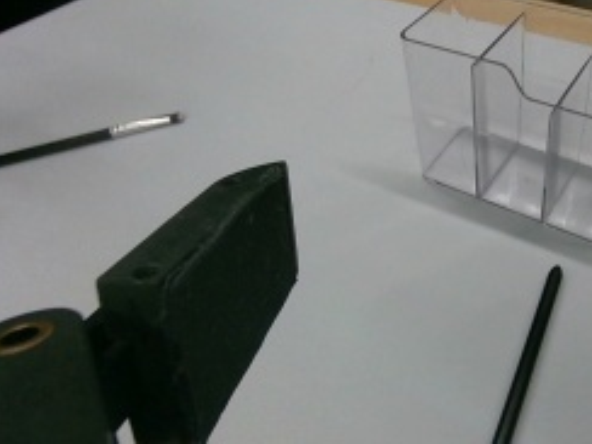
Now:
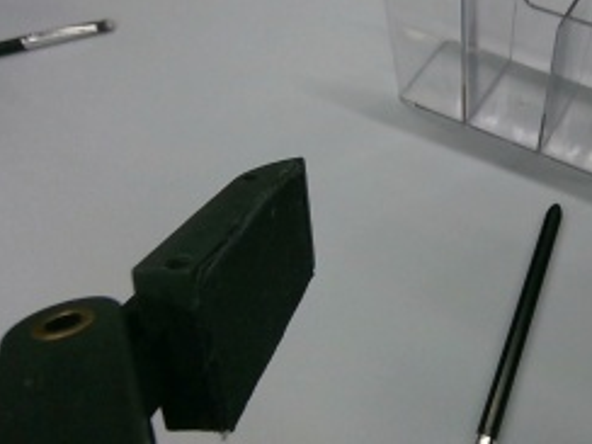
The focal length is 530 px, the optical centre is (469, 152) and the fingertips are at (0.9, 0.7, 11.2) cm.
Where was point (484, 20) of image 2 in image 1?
[492, 110]
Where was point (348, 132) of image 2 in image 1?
[376, 206]
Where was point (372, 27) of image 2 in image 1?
[400, 117]
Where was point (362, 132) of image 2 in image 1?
[389, 206]
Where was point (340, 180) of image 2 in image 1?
[368, 247]
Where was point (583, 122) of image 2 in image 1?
[583, 195]
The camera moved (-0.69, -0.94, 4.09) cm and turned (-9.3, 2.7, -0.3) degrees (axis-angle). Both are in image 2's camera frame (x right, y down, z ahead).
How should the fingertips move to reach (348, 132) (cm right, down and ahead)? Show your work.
In image 1: (376, 206)
Lens distortion: small
Corrected for the turn = (376, 206) rotated by (9.3, -2.7, 0.3) degrees = (350, 119)
Disparity in y = 119 - 132 = -13 px
Pixels from centre = 119 - 152 = -33 px
Depth = (focal length × move down - pixels from centre × move ahead) / disparity = (530 × (-0.94) - (-33) × 4.09) / (-13) = (-498.2 - (-134.97)) / (-13) = -363.23 / (-13) = 27.9 cm
Right of the camera = (x - centre x) × depth / focal length = (348 - 469) × 27.9 / 530 = -6.4 cm
Down from the camera = (y - centre y) × depth / focal length = (132 - 152) × 27.9 / 530 = -1.1 cm
Offset = (right, down, depth) - fingertips = (-6.4, -1.1, 27.9) - (0.9, 0.7, 11.2) = (-7.3, -1.8, 16.7) cm
Between the fingers? no
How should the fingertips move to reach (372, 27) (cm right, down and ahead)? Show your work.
In image 1: (400, 117)
Lens distortion: small
Corrected for the turn = (400, 117) rotated by (9.3, -2.7, 0.3) degrees = (373, 28)
Disparity in x = 373 - 372 = 1 px, too small to triangulate
Depth by eye ≈ 32.5 cm
Right of the camera = (x - centre x) × depth / focal length = (372 - 469) × 32.5 / 530 = -5.9 cm
Down from the camera = (y - centre y) × depth / focal length = (27 - 152) × 32.5 / 530 = -7.7 cm
Offset = (right, down, depth) - fingertips = (-5.9, -7.7, 32.5) - (0.9, 0.7, 11.2) = (-6.8, -8.4, 21.3) cm
Between the fingers? no
